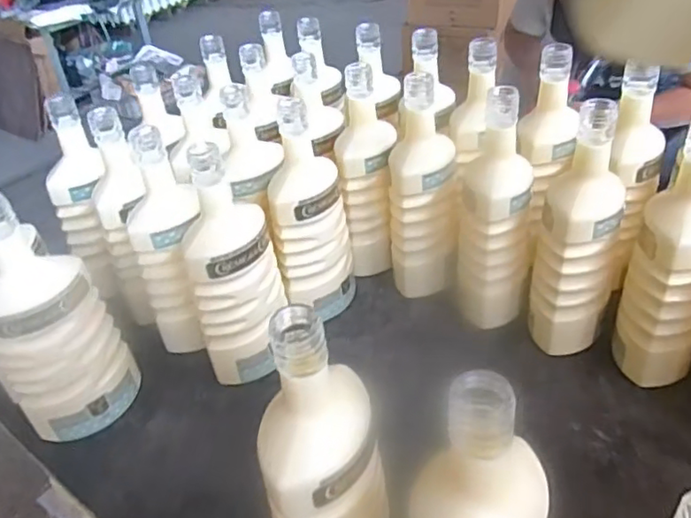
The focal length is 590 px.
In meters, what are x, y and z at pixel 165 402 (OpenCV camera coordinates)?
(-0.192, 0.154, 0.633)

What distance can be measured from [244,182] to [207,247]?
132mm

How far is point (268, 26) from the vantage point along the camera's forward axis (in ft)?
2.878

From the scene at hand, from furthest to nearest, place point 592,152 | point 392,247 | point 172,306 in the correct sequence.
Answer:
point 392,247 > point 172,306 > point 592,152

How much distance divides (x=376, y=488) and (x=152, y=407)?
322mm

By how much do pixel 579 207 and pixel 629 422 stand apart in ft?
0.671

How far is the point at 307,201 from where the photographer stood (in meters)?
0.615

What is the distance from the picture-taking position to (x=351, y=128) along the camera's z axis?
0.682 meters

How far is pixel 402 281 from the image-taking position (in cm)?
70.5

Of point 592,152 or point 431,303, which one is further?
point 431,303

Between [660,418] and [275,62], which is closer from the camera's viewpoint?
[660,418]

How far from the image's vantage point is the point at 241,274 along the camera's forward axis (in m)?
0.574

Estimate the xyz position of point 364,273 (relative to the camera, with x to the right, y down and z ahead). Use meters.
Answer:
(0.024, 0.019, 0.756)

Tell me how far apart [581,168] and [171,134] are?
49.8 centimetres

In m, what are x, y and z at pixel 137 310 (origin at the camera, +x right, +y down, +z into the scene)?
(-0.255, 0.063, 0.724)

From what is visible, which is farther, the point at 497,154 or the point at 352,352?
the point at 352,352

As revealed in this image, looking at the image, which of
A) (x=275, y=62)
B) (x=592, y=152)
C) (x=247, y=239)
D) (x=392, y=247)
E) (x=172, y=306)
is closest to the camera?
(x=592, y=152)

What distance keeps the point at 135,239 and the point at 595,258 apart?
451 mm

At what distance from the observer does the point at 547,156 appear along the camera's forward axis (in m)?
0.650

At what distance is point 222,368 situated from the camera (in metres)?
0.616

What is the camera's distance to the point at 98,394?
0.586 m

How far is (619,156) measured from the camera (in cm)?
59.7

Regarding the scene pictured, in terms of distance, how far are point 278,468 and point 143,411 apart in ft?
1.086
